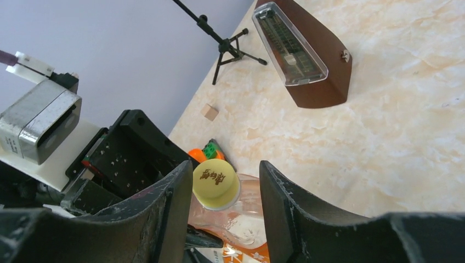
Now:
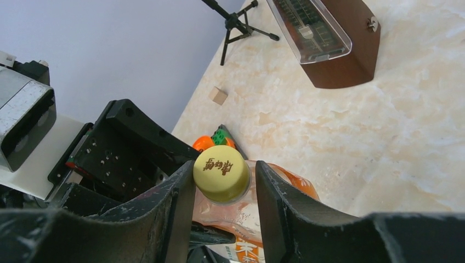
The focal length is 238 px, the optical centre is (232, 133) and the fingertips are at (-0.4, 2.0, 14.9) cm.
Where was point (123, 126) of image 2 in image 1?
[133, 133]
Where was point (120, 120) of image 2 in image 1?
[132, 128]
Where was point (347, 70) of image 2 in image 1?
[324, 93]
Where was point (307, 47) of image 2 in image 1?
[291, 72]
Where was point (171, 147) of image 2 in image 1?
[173, 156]
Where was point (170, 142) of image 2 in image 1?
[174, 151]
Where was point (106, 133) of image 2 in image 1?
[118, 138]
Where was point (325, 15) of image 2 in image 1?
[306, 47]
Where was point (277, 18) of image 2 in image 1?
[266, 46]
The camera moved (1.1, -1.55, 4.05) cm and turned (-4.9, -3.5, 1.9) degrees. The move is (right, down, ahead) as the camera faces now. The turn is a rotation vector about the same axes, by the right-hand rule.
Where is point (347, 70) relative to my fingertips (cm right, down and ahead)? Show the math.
Match in image 1: (324, 93)
Lens distortion: small
Corrected for the turn = (324, 93) rotated by (4.9, 3.5, -1.9) degrees = (341, 67)
Shift in x = 341 - 347 = -6 px, too small to triangulate
Depth ≈ 33.0 cm
Right of the camera ≈ 16.1 cm
Down from the camera ≈ -8.8 cm
Offset = (right, down, depth) - fingertips = (16.1, -8.8, 33.0) - (-0.4, 2.0, 14.9) = (16.5, -10.8, 18.1) cm
If I closed now, would that point be between the fingertips? no
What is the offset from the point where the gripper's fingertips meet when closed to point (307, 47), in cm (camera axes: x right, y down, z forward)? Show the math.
Match in image 1: (291, 72)
Lens distortion: small
Corrected for the turn = (291, 72) rotated by (4.9, 3.5, -1.9) degrees = (306, 46)
Shift in x = 306 - 307 = -1 px, too small to triangulate
Depth ≈ 32.7 cm
Right of the camera = (x - centre x) * depth / focal length = (307 - 232) * 32.7 / 238 = 10.3 cm
Down from the camera = (y - centre y) * depth / focal length = (47 - 133) * 32.7 / 238 = -11.8 cm
Offset = (right, down, depth) - fingertips = (10.3, -11.8, 32.7) - (-0.4, 2.0, 14.9) = (10.7, -13.8, 17.8) cm
If I closed now, would that point be between the fingertips? no
